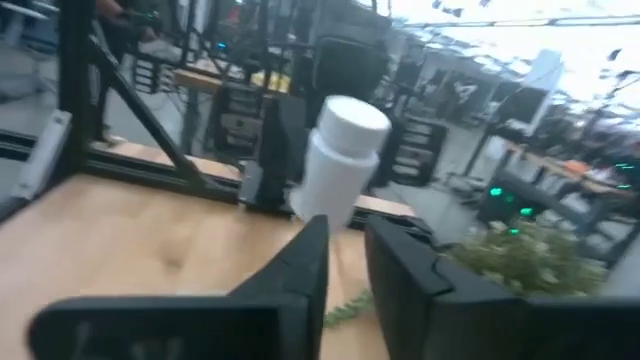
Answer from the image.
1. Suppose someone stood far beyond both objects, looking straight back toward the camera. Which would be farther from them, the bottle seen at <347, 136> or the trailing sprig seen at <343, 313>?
the bottle
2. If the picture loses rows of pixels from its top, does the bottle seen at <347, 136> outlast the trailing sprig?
no
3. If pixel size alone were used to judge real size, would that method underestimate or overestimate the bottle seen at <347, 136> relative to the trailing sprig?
overestimate
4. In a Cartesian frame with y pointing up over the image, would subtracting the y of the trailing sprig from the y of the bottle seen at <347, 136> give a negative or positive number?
positive
